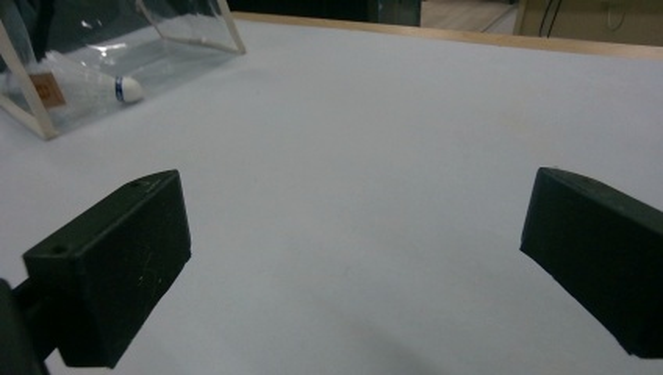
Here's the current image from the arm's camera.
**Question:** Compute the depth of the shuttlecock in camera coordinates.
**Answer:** 35.3 centimetres

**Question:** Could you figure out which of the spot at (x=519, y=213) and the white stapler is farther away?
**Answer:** no white stapler in this image

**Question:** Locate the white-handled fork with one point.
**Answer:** not found

